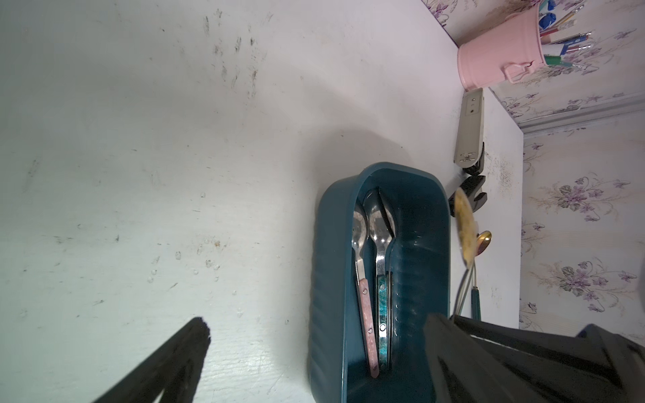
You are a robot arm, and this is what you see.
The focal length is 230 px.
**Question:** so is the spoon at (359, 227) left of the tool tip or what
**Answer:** Nope

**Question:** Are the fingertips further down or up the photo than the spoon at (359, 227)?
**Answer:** Down

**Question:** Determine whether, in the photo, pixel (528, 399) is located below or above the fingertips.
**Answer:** Below

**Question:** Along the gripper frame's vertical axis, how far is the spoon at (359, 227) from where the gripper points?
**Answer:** 5.3 centimetres down

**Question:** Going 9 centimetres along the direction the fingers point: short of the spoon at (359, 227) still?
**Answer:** Yep

